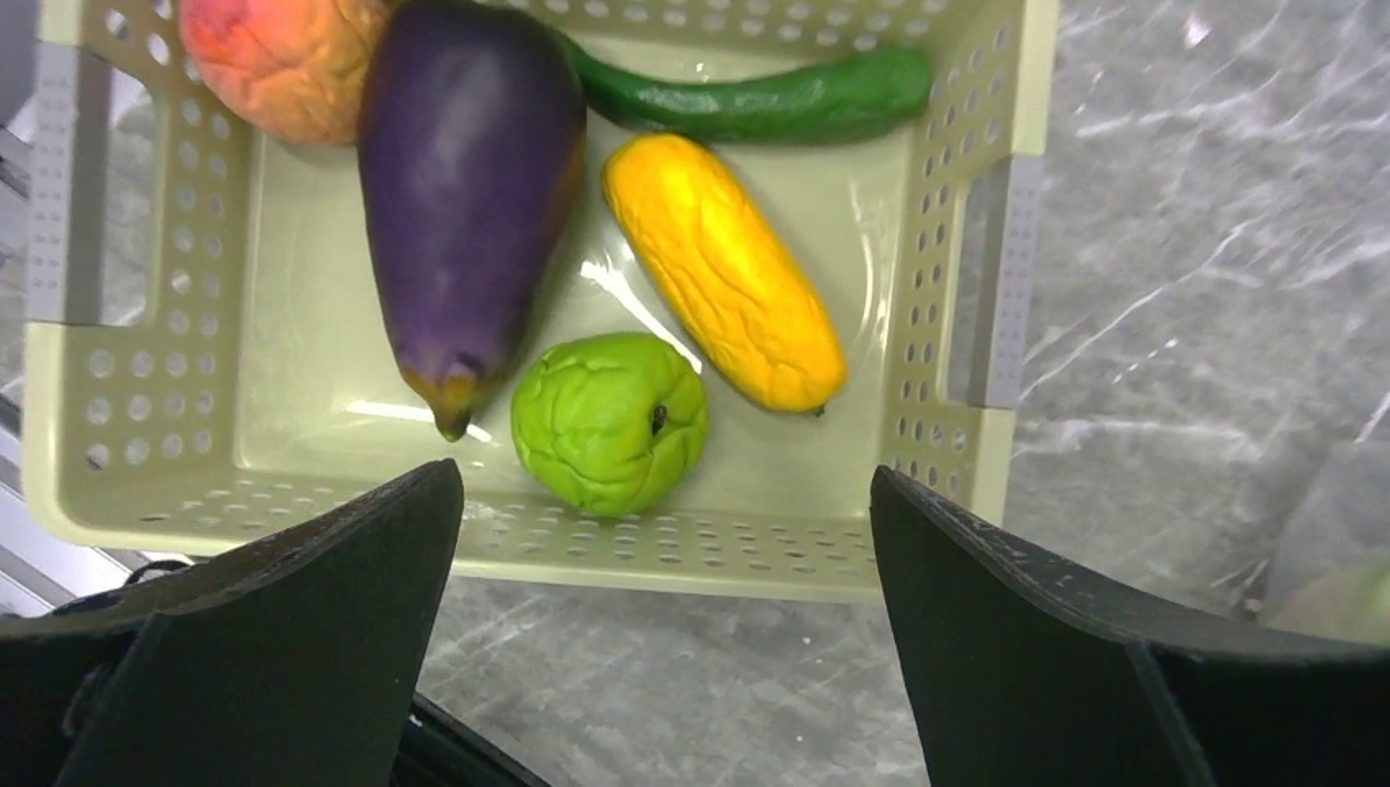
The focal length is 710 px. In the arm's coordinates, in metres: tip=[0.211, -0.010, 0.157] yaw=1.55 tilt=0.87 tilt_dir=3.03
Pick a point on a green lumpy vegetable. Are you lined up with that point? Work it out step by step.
Green lumpy vegetable: at (610, 417)
Where the gripper would land if it went straight down: (645, 445)
Offset right in the picture ≈ -0.011 m
Offset up in the picture ≈ 0.010 m
Picture right, in the arm's axes = (cos(yaw), sin(yaw)) = (cos(1.55), sin(1.55)) = (0.021, 1.000)
Picture up, in the arm's axes = (-sin(yaw), cos(yaw)) = (-1.000, 0.021)
Move = offset right × picture right + offset up × picture up = -0.011 × (0.021, 1.000) + 0.010 × (-1.000, 0.021) = (-0.010, -0.011) m
Target = tip + move = (0.211, -0.010) + (-0.010, -0.011) = (0.201, -0.021) m
Length of the move = √((-0.010)² + (-0.011)²) = 0.015 m
Lined up (within 0.02 m)? 0.015 < 0.02, so yes
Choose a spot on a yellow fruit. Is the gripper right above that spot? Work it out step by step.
Yellow fruit: at (722, 266)
Where the gripper would land if it went straight down: (645, 445)
Offset right in the picture ≈ 0.027 m
Offset up in the picture ≈ 0.063 m
Picture right, in the arm's axes = (cos(yaw), sin(yaw)) = (cos(1.55), sin(1.55)) = (0.021, 1.000)
Picture up, in the arm's axes = (-sin(yaw), cos(yaw)) = (-1.000, 0.021)
Move = offset right × picture right + offset up × picture up = 0.027 × (0.021, 1.000) + 0.063 × (-1.000, 0.021) = (-0.062, 0.028) m
Target = tip + move = (0.211, -0.010) + (-0.062, 0.028) = (0.149, 0.018) m
Length of the move = √((-0.062)² + 0.028²) = 0.068 m
Lined up (within 0.02 m)? 0.068 ≥ 0.02, so no
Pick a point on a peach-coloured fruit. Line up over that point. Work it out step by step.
Peach-coloured fruit: at (277, 50)
Where the gripper would land if it went straight down: (645, 445)
Offset right in the picture ≈ -0.119 m
Offset up in the picture ≈ 0.125 m
Picture right, in the arm's axes = (cos(yaw), sin(yaw)) = (cos(1.55), sin(1.55)) = (0.021, 1.000)
Picture up, in the arm's axes = (-sin(yaw), cos(yaw)) = (-1.000, 0.021)
Move = offset right × picture right + offset up × picture up = -0.119 × (0.021, 1.000) + 0.125 × (-1.000, 0.021) = (-0.127, -0.116) m
Target = tip + move = (0.211, -0.010) + (-0.127, -0.116) = (0.084, -0.126) m
Length of the move = √((-0.127)² + (-0.116)²) = 0.172 m
Already lined up (within 0.02 m)? 0.172 ≥ 0.02, so no
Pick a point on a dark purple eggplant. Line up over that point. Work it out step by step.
Dark purple eggplant: at (471, 123)
Where the gripper would land if it went straight down: (645, 445)
Offset right in the picture ≈ -0.056 m
Offset up in the picture ≈ 0.101 m
Picture right, in the arm's axes = (cos(yaw), sin(yaw)) = (cos(1.55), sin(1.55)) = (0.021, 1.000)
Picture up, in the arm's axes = (-sin(yaw), cos(yaw)) = (-1.000, 0.021)
Move = offset right × picture right + offset up × picture up = -0.056 × (0.021, 1.000) + 0.101 × (-1.000, 0.021) = (-0.102, -0.054) m
Target = tip + move = (0.211, -0.010) + (-0.102, -0.054) = (0.109, -0.064) m
Length of the move = √((-0.102)² + (-0.054)²) = 0.115 m
Already lined up (within 0.02 m)? 0.115 ≥ 0.02, so no
